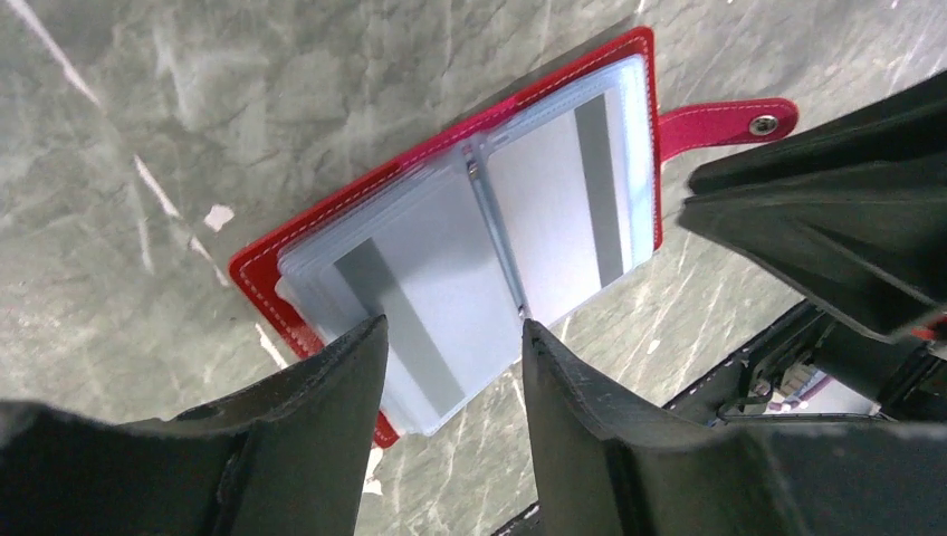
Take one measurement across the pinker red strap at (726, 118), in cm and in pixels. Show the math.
Physical span ≈ 1.8 cm
Endpoints: (723, 103), (731, 144)
Span in the image = sqrt((731 - 723)^2 + (144 - 103)^2) = 42 px
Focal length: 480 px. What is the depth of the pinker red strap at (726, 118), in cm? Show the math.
Depth = focal length * physical span / span in the image = 480 * 1.8 / 42 = 20.6 cm
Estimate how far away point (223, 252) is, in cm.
13.5
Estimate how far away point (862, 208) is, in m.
0.147
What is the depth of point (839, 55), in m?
0.243
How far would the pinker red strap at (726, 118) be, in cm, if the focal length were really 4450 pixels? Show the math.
Depth = focal length * physical span / span in the image = 4450 * 1.8 / 42 = 190.7 cm
